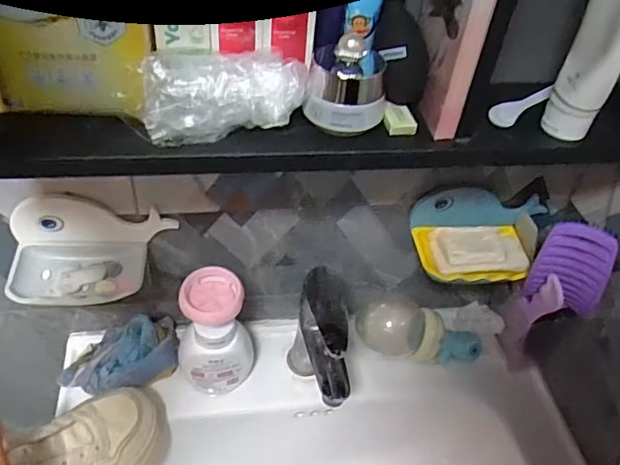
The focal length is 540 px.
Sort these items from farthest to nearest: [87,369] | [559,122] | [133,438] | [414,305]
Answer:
[414,305]
[87,369]
[133,438]
[559,122]

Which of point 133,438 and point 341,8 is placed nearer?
point 341,8

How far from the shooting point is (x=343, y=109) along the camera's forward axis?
40.4 cm

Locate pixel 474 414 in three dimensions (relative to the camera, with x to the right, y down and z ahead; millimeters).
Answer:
(195, 216, 650)

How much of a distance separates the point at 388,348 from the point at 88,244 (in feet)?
1.25

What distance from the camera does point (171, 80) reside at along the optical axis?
378mm

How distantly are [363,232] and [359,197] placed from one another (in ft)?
0.17

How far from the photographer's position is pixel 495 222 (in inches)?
24.67

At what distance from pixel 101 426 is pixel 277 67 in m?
0.39

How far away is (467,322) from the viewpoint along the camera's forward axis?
2.365 feet

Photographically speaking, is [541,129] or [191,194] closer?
[541,129]

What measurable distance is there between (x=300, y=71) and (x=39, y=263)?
0.34 metres

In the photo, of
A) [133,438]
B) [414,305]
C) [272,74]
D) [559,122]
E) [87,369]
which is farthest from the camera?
[414,305]

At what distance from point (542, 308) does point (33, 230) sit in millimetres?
534

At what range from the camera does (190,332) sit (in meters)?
0.60

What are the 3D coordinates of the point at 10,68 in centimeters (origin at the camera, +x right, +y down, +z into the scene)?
(-20.5, -11.2, 36.9)

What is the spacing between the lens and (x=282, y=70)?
1.282ft

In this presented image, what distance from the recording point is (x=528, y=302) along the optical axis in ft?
2.00

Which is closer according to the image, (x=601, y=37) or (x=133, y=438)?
(x=601, y=37)

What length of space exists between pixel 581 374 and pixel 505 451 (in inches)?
4.81

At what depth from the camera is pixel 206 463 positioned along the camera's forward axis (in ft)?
2.22

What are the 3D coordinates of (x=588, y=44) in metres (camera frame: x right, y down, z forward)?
(0.205, -0.139, 0.404)

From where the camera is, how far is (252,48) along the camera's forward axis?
1.324 ft
